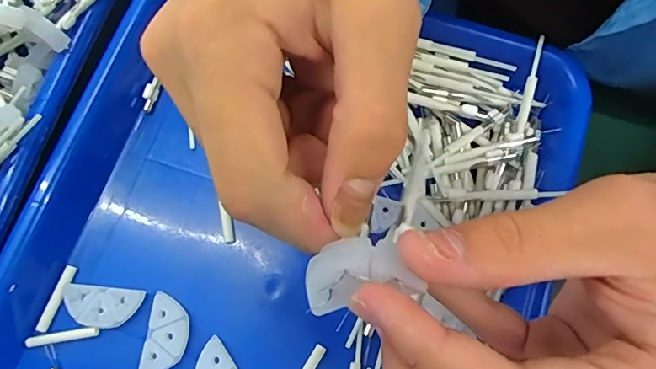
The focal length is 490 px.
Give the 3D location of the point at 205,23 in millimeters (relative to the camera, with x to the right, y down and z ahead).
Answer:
(-31, -41, 125)

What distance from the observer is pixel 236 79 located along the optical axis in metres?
0.13

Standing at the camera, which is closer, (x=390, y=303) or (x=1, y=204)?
(x=390, y=303)

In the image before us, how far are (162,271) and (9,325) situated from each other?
0.253 ft

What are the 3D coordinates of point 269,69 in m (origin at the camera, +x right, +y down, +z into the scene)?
(-0.016, -0.031, 0.130)

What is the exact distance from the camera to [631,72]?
0.24 meters

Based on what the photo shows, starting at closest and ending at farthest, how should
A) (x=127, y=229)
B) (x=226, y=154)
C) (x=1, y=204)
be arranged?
1. (x=226, y=154)
2. (x=1, y=204)
3. (x=127, y=229)

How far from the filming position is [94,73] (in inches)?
10.05

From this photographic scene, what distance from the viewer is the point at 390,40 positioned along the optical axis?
0.442 feet

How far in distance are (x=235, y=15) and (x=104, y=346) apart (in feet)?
0.62

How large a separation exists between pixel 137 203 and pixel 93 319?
0.205ft

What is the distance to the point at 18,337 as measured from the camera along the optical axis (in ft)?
0.80

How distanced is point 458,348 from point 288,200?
0.06 metres

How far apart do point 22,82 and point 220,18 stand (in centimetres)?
18.3

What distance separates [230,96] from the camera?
125mm

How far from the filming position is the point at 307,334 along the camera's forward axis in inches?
9.56

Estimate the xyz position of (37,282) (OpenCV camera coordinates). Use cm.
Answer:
(-14.9, 5.0, 25.0)

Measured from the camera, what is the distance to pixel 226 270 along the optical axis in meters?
0.25

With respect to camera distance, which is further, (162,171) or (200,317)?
(162,171)

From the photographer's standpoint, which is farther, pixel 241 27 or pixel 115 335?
pixel 115 335

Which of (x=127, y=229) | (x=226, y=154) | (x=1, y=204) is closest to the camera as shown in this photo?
(x=226, y=154)

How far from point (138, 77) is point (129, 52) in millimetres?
16

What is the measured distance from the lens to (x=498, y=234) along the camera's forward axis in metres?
0.13
